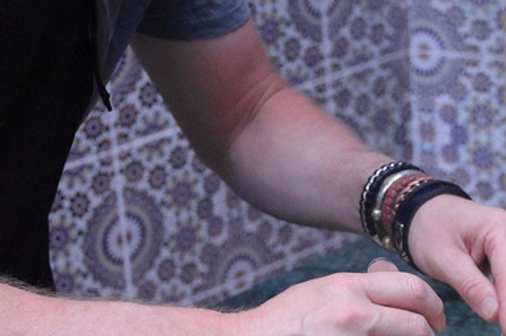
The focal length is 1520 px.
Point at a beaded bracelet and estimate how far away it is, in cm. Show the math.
Position in the image: (412, 210)
Opposite edges: (394, 246), (442, 180)
Size in pixels = √((442 - 394)² + (246 - 180)²) = 82 px
Physical size ≈ 7.0 cm
Depth = focal length × physical size / size in pixels = 1520 × 7.0 / 82 = 129.8 cm
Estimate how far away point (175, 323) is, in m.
0.989
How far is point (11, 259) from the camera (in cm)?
125.7
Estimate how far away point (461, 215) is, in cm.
125.2
